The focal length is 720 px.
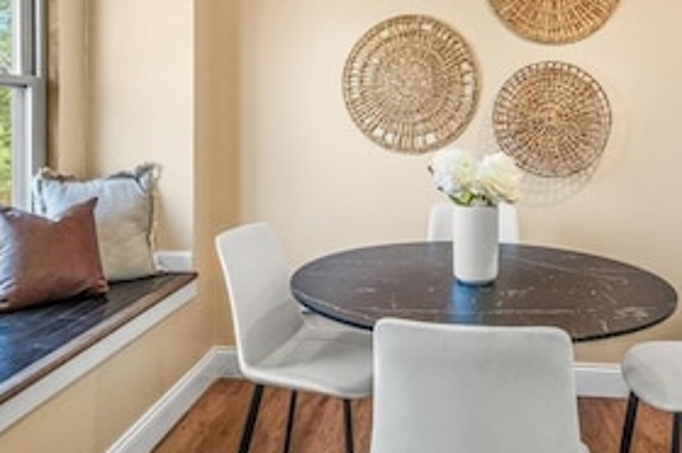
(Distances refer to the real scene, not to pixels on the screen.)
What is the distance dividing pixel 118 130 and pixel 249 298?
1.21 metres

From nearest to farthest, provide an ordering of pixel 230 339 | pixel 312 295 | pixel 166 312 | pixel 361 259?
1. pixel 312 295
2. pixel 361 259
3. pixel 166 312
4. pixel 230 339

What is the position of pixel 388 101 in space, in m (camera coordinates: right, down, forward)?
(0.21, -0.56, 3.16)

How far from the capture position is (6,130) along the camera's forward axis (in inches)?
113

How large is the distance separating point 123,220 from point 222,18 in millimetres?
1030

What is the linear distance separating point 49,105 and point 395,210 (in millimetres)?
1524

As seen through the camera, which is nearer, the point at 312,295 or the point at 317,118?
the point at 312,295

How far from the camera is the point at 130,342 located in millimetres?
2677

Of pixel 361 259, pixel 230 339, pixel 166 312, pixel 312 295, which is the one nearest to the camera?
pixel 312 295

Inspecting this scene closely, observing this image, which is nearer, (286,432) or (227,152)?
(286,432)

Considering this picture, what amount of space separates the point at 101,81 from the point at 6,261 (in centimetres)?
90

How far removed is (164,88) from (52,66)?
450 millimetres

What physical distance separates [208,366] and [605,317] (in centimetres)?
203

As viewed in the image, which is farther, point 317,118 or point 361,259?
point 317,118

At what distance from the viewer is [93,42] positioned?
10.1ft

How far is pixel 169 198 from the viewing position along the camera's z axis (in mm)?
3133

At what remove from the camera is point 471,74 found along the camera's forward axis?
3076 millimetres

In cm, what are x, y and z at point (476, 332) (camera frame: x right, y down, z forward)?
(26, 19, 140)

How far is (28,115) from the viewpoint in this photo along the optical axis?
116 inches

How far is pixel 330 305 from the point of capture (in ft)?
6.53

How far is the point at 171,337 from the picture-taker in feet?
9.95

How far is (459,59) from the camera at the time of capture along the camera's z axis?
308cm

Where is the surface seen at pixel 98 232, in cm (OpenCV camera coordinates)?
(-92, 1, 287)
